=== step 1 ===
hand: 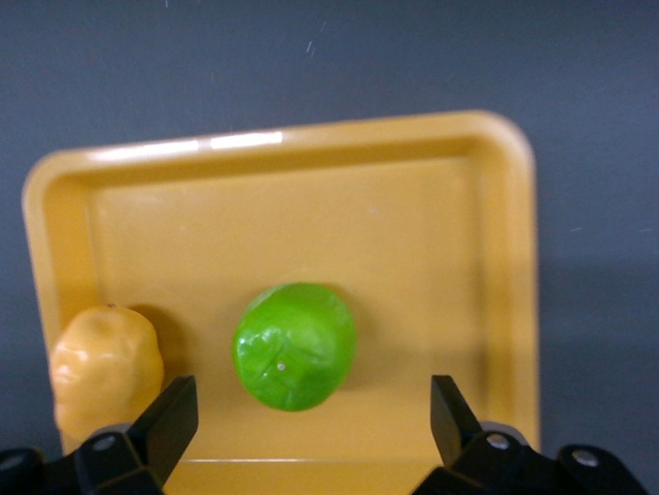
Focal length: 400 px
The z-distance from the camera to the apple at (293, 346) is 22 cm.
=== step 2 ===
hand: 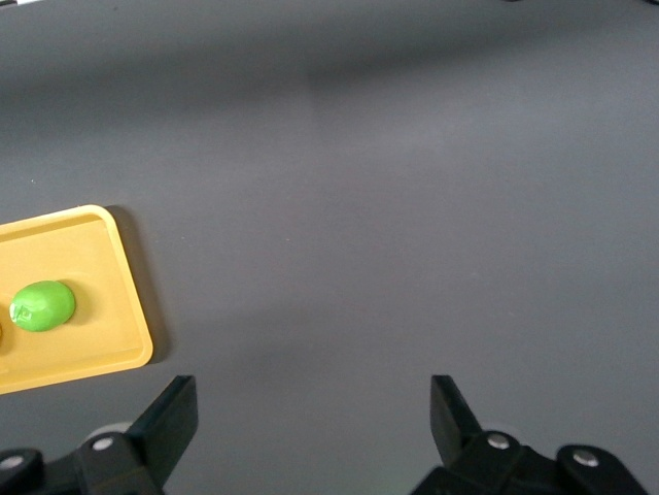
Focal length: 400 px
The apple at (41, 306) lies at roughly 59 cm from the camera.
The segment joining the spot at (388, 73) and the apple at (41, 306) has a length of 62 cm.
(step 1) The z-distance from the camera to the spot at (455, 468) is 9 cm.
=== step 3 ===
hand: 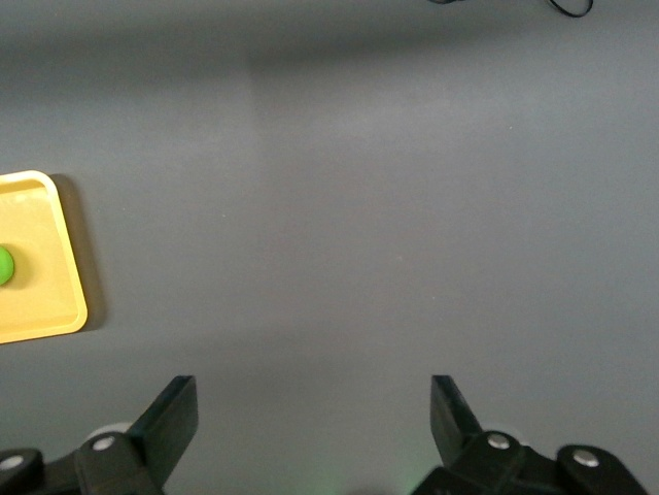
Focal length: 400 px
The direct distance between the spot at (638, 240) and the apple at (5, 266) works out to 102 cm.
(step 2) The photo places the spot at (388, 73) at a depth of 57 cm.
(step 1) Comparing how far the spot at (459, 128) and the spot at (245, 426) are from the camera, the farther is the spot at (245, 426).
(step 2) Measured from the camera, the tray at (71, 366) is 67 cm away.
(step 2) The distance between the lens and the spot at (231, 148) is 60 cm.
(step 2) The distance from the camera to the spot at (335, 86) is 58 cm.
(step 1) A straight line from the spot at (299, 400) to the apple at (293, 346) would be 3 cm long.
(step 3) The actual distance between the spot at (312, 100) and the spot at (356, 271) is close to 28 cm.
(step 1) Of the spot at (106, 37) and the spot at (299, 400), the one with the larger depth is the spot at (106, 37).
